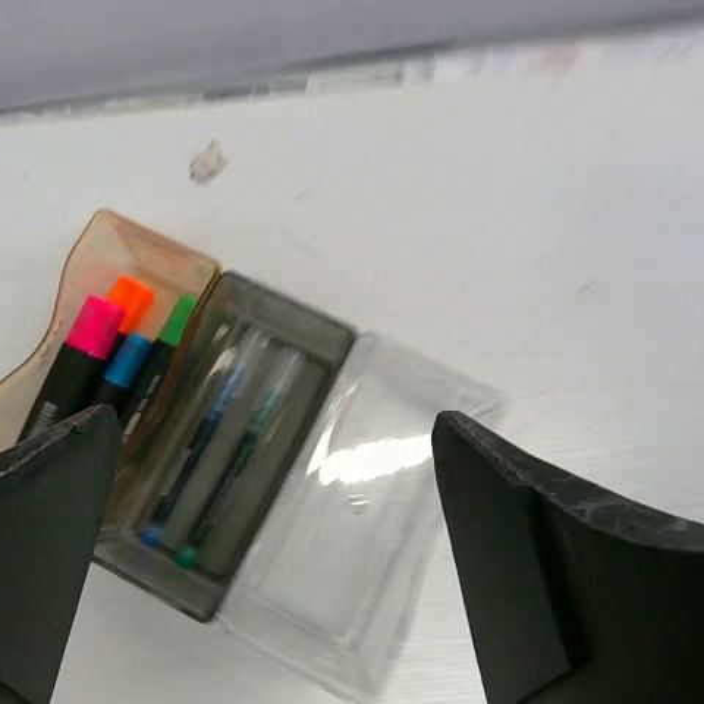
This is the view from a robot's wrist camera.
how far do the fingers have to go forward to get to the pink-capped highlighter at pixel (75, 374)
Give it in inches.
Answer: Around 4.7 inches to go.
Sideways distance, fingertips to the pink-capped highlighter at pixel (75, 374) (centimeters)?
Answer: 12.1 centimeters left.
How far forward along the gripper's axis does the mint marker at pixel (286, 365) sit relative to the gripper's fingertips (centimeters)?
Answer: Around 14.2 centimeters forward.
